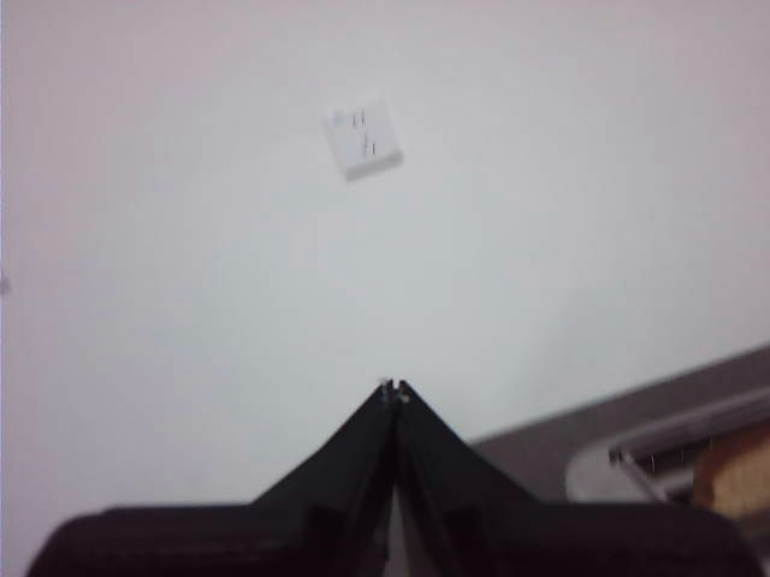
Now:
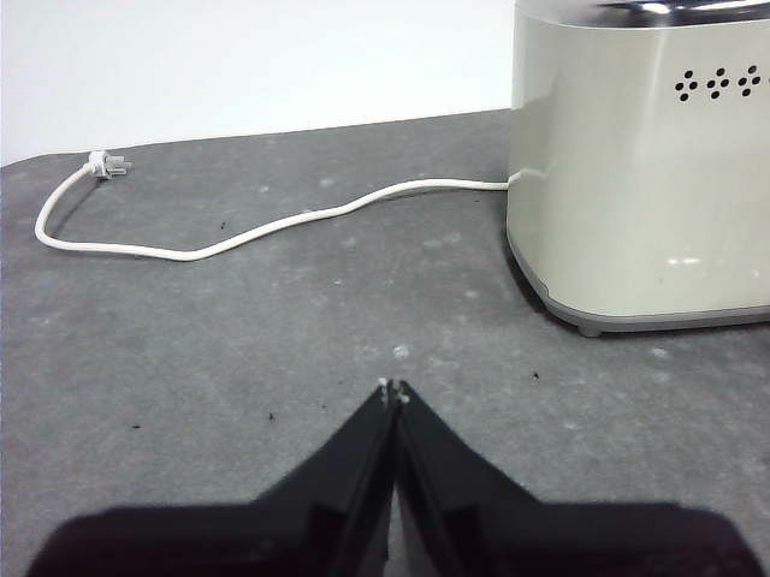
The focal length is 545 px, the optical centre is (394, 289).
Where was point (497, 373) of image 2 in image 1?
out of view
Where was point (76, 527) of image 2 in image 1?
on the gripper
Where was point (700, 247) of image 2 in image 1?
out of view
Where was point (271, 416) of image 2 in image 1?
out of view
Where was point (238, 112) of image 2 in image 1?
hidden
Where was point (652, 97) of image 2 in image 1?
out of view
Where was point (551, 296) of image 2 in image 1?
out of view
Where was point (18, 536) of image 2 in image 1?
out of view
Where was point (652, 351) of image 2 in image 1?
out of view
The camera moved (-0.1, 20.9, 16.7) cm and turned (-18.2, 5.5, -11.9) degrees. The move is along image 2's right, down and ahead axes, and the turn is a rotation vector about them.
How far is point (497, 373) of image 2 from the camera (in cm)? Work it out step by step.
In image 1: out of view, so can't triangulate
Estimated depth ≈ 30.8 cm
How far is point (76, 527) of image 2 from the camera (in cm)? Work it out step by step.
In image 1: it moves with the camera, so can't triangulate
Estimated depth ≈ 5.5 cm
